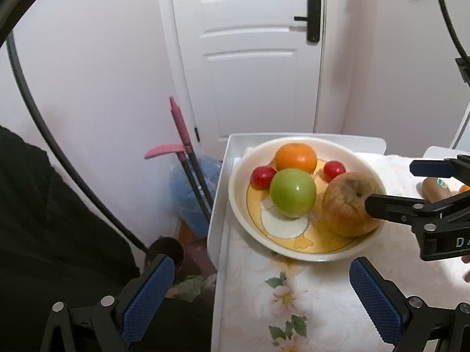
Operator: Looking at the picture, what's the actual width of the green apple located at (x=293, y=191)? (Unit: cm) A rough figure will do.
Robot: 5
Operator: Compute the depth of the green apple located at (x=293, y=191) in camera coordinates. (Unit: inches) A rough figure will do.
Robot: 9
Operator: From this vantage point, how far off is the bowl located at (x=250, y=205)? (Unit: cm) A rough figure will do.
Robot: 26
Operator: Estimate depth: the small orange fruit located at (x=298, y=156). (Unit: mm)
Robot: 259
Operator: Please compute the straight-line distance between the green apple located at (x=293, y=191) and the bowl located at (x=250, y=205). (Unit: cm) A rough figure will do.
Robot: 7
